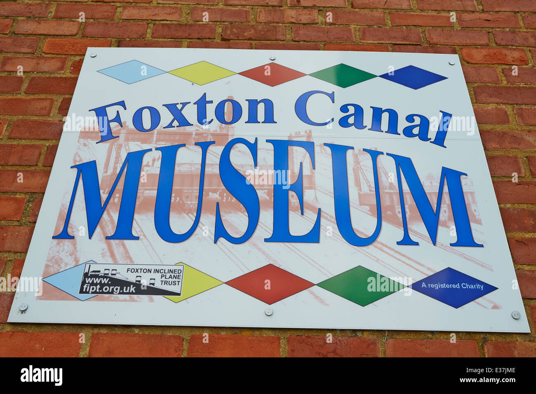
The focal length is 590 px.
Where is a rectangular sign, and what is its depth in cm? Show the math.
Position in the image: (271, 198)
Edges: (46, 190), (496, 201)
Span in pixels = sqrt((496 - 46)^2 + (201 - 190)^2) = 450 px
True span: about 115.6 cm
Distance from the camera = focal length * true span / span in pixels = 590 * 115.6 / 450 = 151.6 cm
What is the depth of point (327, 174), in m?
1.551
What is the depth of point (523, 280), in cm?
145.0
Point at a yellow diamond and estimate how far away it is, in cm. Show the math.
Position in the image: (202, 73)
Edges: (168, 71), (236, 73)
Span in pixels = sqrt((236 - 168)^2 + (73 - 71)^2) = 68 px
True span: about 19.7 cm
Distance from the camera = focal length * true span / span in pixels = 590 * 19.7 / 68 = 170.9 cm
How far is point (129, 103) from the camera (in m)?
1.655
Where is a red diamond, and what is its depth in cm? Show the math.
Position in the image: (276, 284)
Edges: (225, 282), (313, 284)
Span in pixels = sqrt((313 - 225)^2 + (284 - 282)^2) = 88 px
True span: about 21.0 cm
Distance from the camera = focal length * true span / span in pixels = 590 * 21.0 / 88 = 140.8 cm
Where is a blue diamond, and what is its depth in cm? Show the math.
Position in the image: (453, 287)
Edges: (411, 285), (496, 290)
Span in pixels = sqrt((496 - 411)^2 + (290 - 285)^2) = 85 px
True span: about 20.3 cm
Distance from the camera = focal length * true span / span in pixels = 590 * 20.3 / 85 = 140.9 cm
